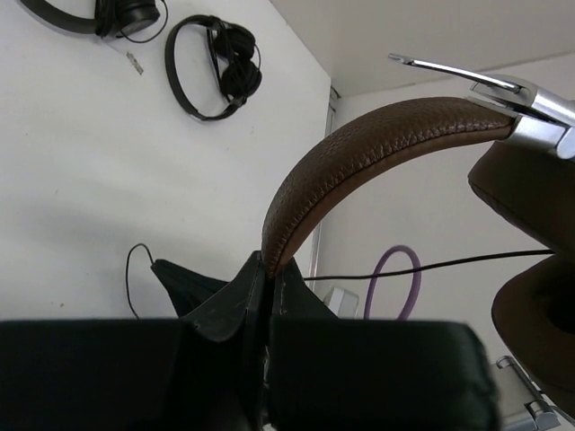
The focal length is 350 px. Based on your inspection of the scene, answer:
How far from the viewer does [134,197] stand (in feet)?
1.564

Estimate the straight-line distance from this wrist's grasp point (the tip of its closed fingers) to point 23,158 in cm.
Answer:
35.8

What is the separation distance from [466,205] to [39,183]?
2.648 feet

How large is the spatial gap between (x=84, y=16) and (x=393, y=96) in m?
0.780

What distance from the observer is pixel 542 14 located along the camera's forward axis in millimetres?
666

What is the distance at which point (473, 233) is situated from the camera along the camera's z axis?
788mm

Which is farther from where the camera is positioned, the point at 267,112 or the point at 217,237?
the point at 267,112

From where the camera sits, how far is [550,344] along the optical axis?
0.144 metres

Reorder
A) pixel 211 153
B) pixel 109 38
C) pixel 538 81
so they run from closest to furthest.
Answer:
1. pixel 109 38
2. pixel 211 153
3. pixel 538 81

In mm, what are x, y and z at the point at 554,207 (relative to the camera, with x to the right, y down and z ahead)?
(88, -4, 115)

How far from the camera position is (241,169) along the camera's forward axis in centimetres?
66.4

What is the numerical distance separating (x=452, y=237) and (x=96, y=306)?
0.725 m

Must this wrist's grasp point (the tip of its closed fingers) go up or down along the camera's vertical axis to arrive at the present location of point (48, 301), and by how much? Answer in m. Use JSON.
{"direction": "down", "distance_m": 0.075}

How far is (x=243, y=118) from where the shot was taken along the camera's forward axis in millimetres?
668

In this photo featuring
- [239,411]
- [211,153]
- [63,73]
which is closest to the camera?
[239,411]

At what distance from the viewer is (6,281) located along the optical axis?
1.167ft

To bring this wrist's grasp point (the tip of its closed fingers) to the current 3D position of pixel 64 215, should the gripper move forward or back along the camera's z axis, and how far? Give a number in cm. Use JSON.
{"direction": "forward", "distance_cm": 25.2}

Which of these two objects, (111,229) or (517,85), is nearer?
(517,85)

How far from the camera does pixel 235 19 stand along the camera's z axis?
2.116ft

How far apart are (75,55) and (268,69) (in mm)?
404

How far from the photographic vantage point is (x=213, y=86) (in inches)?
23.61

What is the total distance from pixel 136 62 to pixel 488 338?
81.4 cm

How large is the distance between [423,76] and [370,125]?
929mm

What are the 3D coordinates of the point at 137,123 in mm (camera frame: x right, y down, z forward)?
(-205, -130, 480)

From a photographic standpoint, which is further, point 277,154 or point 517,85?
point 277,154

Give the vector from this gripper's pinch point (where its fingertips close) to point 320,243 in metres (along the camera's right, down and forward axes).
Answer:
(0.097, 0.053, 0.832)

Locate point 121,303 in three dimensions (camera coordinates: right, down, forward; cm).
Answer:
(-21.9, 11.2, 46.3)
